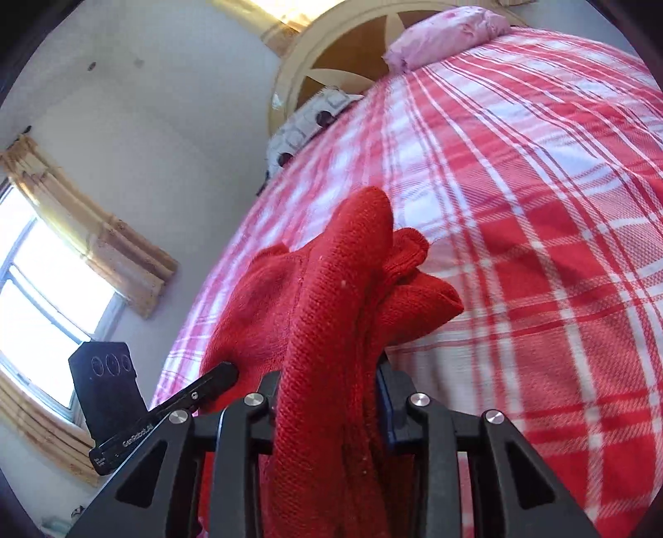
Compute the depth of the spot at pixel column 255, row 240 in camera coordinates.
I'd estimate 62.4cm.
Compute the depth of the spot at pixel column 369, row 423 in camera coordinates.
I'd estimate 8.2cm.
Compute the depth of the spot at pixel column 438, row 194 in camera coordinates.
I'd estimate 22.3cm.
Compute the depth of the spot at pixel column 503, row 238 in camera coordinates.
I'd estimate 14.7cm.
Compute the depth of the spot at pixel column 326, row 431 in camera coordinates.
I'd estimate 7.2cm.
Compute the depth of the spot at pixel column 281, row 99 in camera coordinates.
I'd estimate 128.8cm.
